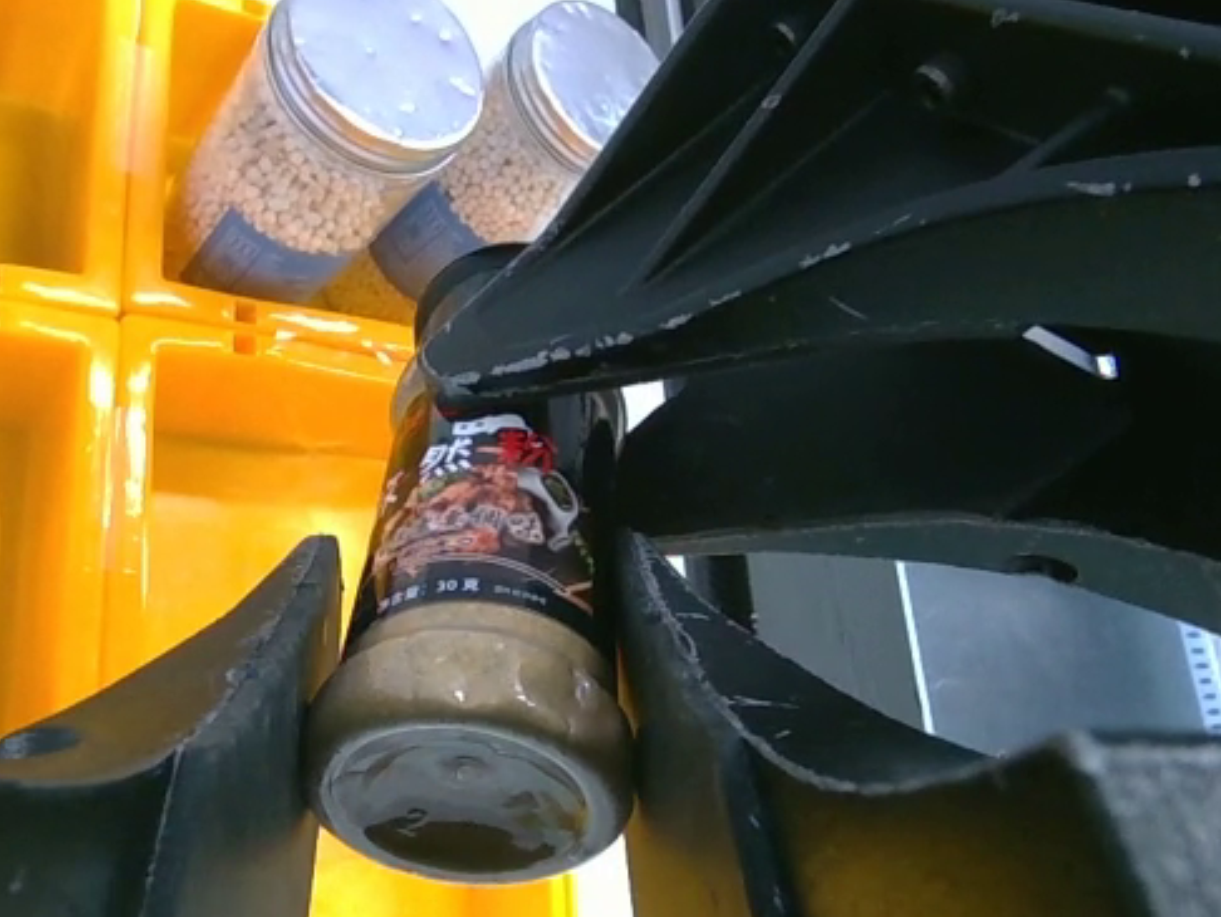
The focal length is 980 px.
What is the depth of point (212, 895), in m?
0.076
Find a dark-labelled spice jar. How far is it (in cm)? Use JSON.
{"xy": [468, 744], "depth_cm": 10.4}
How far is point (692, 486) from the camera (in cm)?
16.1
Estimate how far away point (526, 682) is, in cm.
10.5
